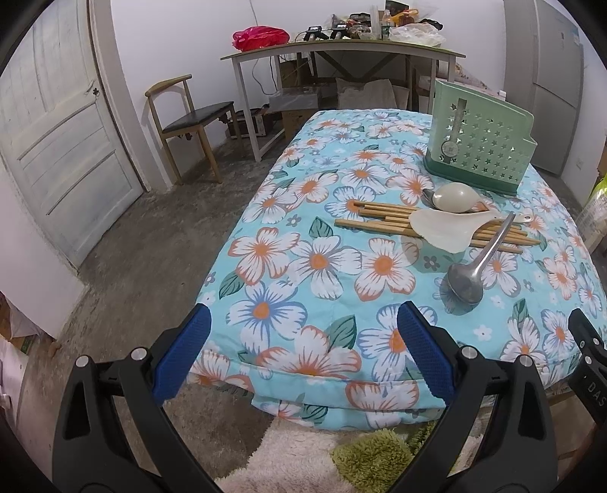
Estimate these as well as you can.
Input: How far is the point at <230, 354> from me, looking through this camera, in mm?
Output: 169 millimeters.
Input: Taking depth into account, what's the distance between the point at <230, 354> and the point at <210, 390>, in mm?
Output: 562 millimeters.
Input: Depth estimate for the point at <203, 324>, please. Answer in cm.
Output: 9.5 centimeters.
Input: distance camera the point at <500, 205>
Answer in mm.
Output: 245 millimeters.
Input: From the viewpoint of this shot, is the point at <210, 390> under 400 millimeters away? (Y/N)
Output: N.
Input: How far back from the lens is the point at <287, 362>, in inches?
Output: 6.3 inches.
